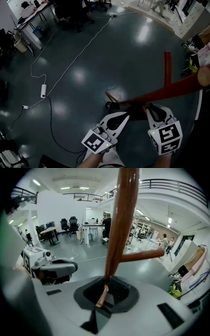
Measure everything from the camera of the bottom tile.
Question: Verify: the spot at 99,244 has smaller depth from the camera than the spot at 124,252. Answer yes or no.
Answer: No

Question: what is distance of the spot at 130,272 to the camera
(Unit: meters)
Answer: Roughly 1.24 m

Question: What's the range from the camera to the spot at 83,264 in meters?
Answer: Roughly 1.26 m

Question: Range to the spot at 100,225 in meters?
Answer: Roughly 1.92 m

Question: Depth check: which is nearer the camera, the spot at 90,255 or the spot at 94,248?
Answer: The spot at 90,255

Question: What distance separates the spot at 94,248 from the spot at 124,252 in meters?
Answer: Roughly 1.24 m

